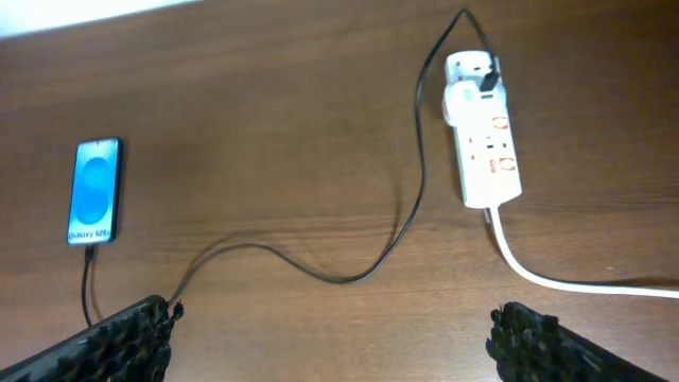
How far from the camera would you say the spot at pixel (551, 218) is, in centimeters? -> 42.2
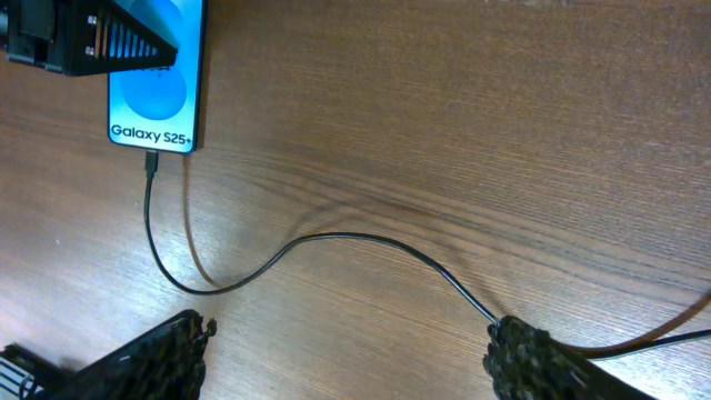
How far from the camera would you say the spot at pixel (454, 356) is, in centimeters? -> 28.2
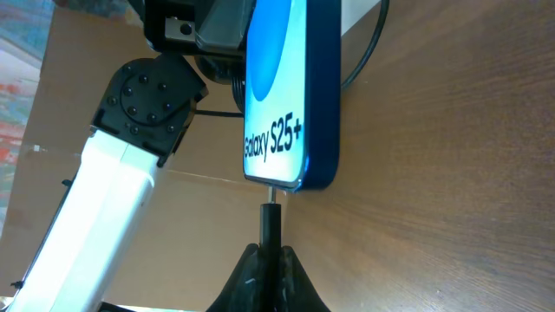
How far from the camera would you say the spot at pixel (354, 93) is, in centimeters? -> 58.5
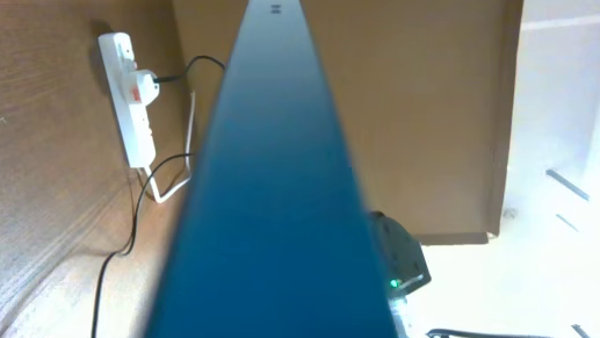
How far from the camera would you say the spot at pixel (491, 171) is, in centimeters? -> 100.3
